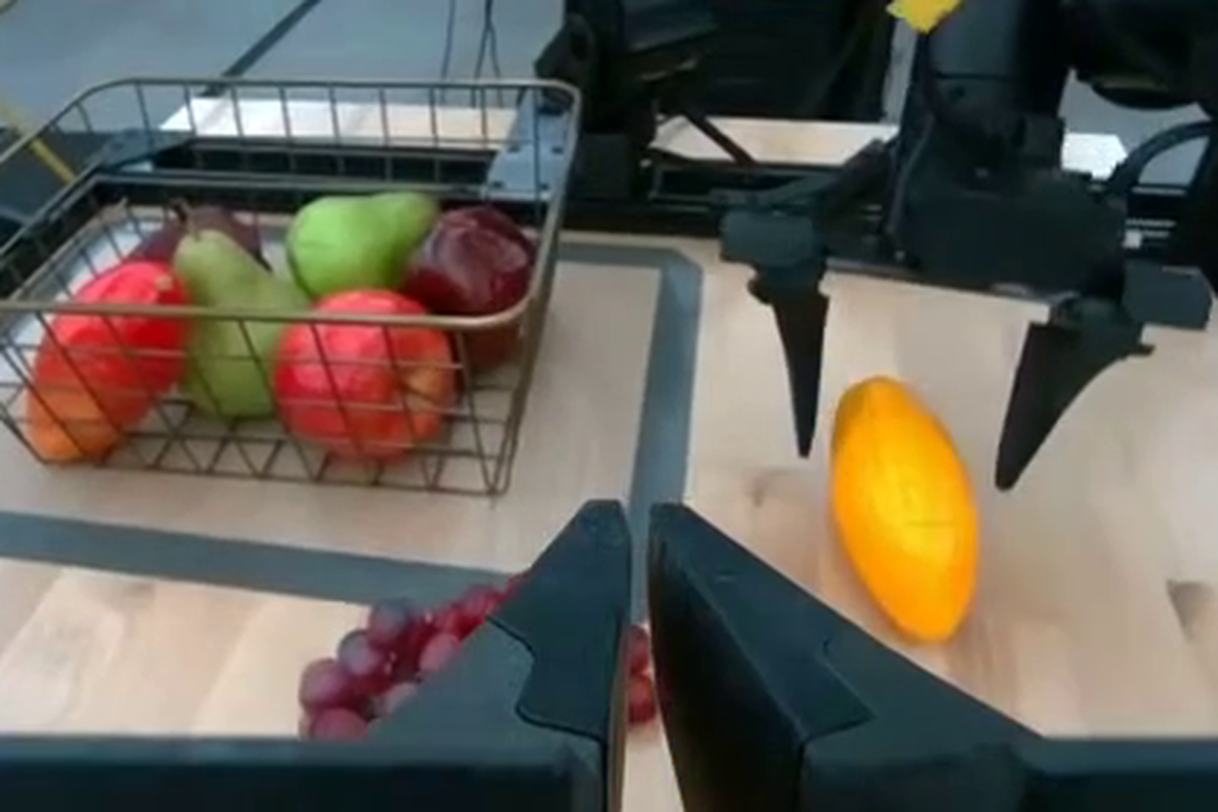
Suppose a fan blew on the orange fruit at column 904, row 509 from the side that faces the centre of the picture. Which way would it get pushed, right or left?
right
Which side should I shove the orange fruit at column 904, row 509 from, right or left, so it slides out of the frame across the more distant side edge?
right
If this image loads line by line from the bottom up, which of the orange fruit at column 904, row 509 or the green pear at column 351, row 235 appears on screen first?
the orange fruit
